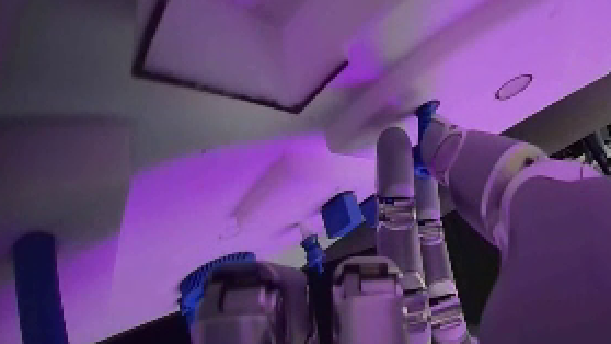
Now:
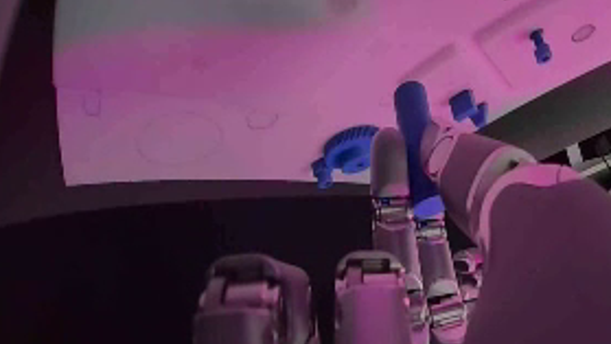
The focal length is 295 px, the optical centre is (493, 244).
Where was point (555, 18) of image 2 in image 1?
[457, 80]
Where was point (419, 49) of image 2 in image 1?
[234, 182]
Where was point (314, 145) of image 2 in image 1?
[170, 289]
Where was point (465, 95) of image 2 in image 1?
[341, 202]
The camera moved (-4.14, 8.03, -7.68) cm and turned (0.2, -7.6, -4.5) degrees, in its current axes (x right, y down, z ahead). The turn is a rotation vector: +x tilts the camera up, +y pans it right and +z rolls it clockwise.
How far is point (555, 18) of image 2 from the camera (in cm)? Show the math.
Same point in image 1: (457, 80)
Lens distortion: too large to triangulate
Depth ≈ 19.3 cm
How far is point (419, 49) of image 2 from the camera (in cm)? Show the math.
Same point in image 1: (234, 182)
Lens distortion: too large to triangulate
Depth ≈ 18.4 cm
